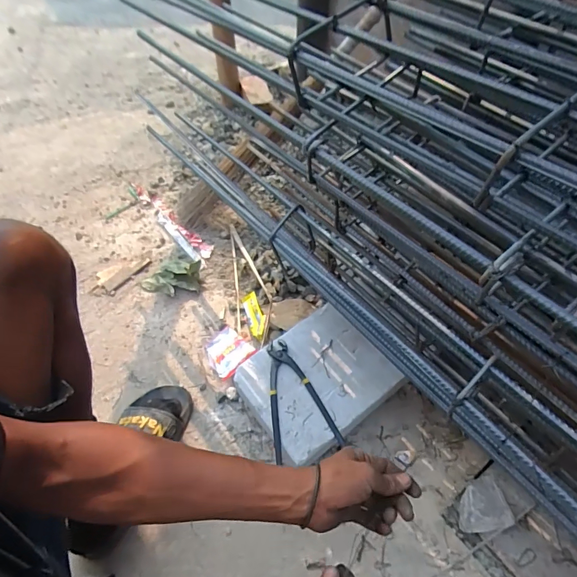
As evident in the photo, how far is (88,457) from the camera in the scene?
13.31 inches

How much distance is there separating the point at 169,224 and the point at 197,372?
0.432 meters

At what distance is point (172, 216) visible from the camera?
3.397ft

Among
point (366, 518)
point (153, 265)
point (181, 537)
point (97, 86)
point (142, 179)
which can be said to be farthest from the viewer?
point (97, 86)

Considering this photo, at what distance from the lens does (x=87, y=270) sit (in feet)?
3.005

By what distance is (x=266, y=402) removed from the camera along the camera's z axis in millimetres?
654

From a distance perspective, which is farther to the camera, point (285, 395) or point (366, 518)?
point (285, 395)

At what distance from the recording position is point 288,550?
1.924 feet

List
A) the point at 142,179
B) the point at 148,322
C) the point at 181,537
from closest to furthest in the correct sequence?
the point at 181,537
the point at 148,322
the point at 142,179

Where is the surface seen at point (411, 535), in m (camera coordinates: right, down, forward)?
(0.189, 0.380, 0.600)

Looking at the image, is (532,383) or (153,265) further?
(153,265)

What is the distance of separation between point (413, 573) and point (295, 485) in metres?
0.344

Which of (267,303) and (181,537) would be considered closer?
(181,537)

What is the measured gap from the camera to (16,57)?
1.698m

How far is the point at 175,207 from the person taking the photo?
1.056m

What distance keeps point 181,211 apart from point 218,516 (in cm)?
81.7

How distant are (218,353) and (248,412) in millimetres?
133

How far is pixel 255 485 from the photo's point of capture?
0.376 metres

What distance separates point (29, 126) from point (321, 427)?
53.69 inches

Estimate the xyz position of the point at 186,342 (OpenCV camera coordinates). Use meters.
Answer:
(-0.212, 0.113, 0.808)

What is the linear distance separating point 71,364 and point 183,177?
0.810 meters

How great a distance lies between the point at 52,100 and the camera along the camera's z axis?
1.470 meters

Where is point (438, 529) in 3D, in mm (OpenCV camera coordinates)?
(233, 374, 605)
